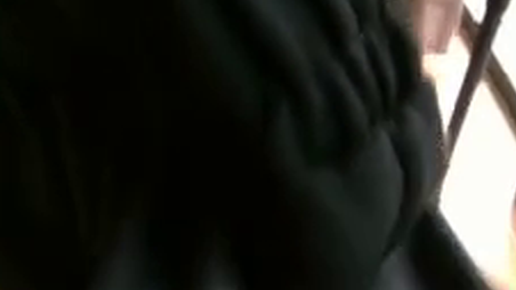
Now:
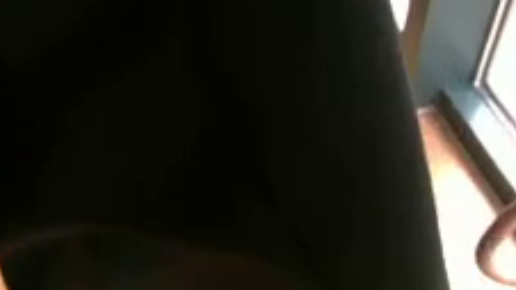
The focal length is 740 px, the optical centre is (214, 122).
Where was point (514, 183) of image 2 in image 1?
out of view
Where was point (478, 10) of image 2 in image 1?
out of view
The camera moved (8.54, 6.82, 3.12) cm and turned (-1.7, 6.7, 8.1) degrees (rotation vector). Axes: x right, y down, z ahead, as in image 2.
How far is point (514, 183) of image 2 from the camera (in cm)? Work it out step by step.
In image 1: out of view, so can't triangulate
Depth ≈ 129.6 cm
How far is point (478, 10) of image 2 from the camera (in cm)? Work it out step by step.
In image 1: out of view, so can't triangulate
Depth ≈ 134.0 cm
